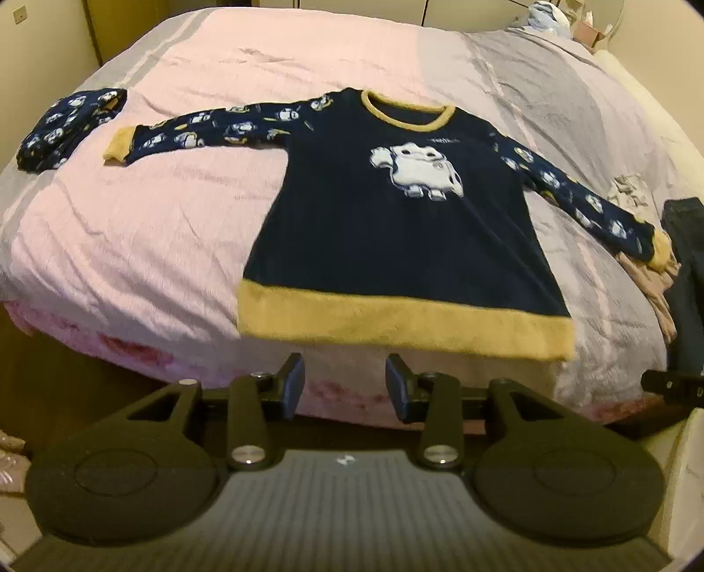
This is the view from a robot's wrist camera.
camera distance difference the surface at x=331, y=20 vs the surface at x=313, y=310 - 58 centimetres
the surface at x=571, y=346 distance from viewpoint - 38 centimetres
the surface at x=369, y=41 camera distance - 88 centimetres
